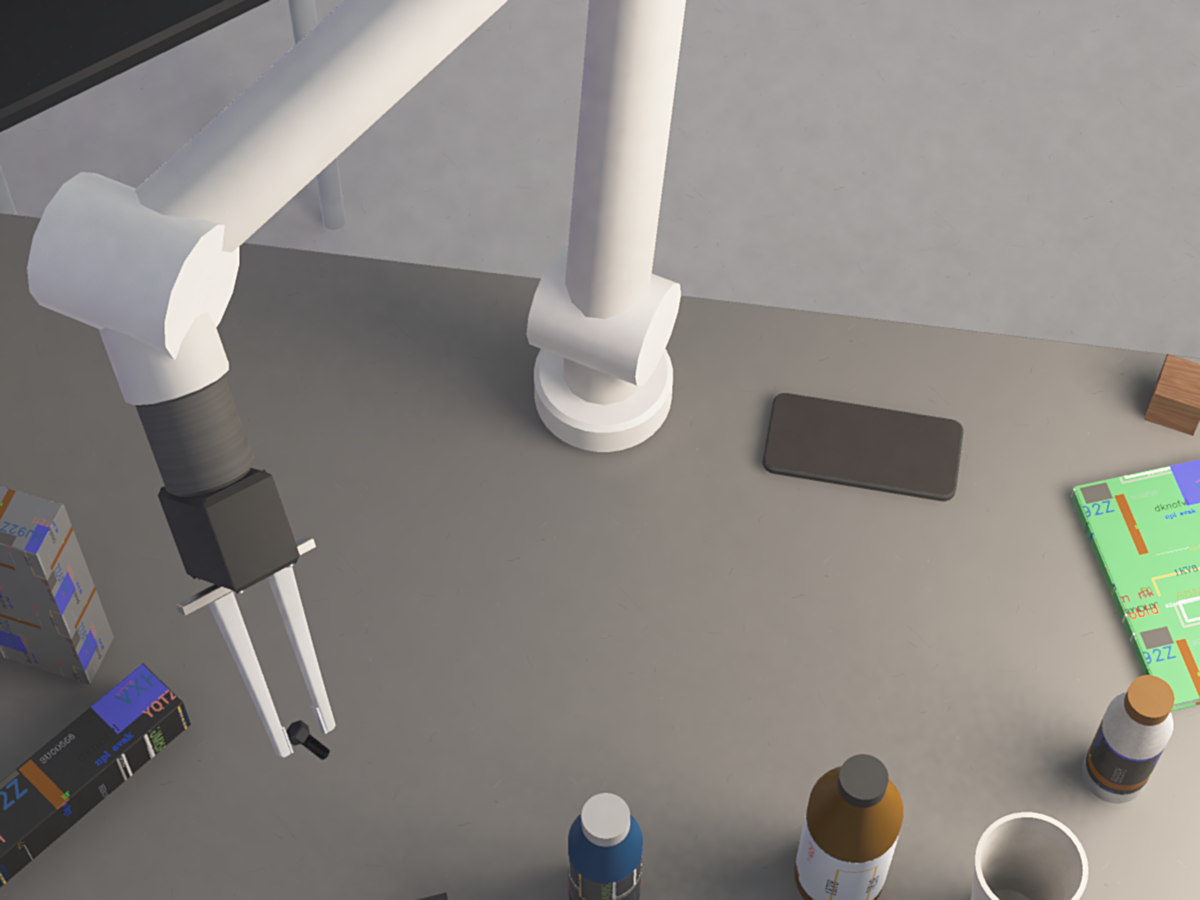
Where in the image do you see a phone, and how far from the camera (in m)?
(863, 447), 1.722 m

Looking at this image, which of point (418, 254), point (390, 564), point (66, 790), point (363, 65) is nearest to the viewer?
point (363, 65)

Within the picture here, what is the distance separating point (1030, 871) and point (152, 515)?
0.673 m

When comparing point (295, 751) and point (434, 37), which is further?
point (295, 751)

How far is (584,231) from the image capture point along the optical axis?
156.8 cm

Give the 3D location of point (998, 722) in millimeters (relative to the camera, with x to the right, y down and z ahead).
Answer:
(277, 189, 1616)

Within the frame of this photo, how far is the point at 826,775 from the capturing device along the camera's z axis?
1.465 metres

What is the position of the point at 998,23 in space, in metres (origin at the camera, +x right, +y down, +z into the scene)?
(0.516, -0.552, 3.015)

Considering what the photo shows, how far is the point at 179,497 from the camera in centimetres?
130.5

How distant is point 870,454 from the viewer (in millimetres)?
1719

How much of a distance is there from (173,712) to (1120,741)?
2.070 ft

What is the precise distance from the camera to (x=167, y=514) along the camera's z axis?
52.17 inches

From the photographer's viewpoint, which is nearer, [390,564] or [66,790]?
[66,790]

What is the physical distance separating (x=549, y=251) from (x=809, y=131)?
374mm

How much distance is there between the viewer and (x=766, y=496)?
5.609ft

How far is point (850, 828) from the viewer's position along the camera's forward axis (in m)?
1.435

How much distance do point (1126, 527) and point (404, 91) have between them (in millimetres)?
677

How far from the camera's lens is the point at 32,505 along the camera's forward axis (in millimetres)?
1485

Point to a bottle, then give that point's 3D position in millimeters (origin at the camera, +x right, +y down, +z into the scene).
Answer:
[1130,740], at (344, 188, 1508)
